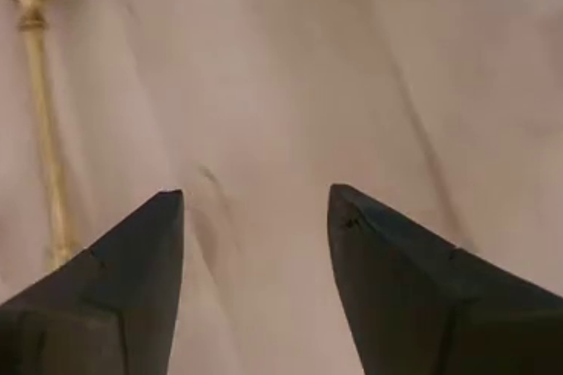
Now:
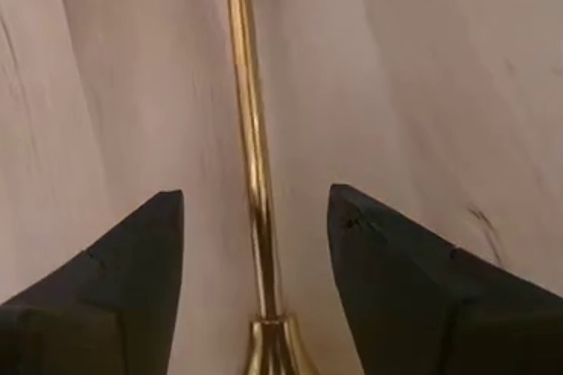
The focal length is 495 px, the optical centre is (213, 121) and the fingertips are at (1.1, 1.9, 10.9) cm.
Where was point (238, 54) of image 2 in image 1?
[34, 87]
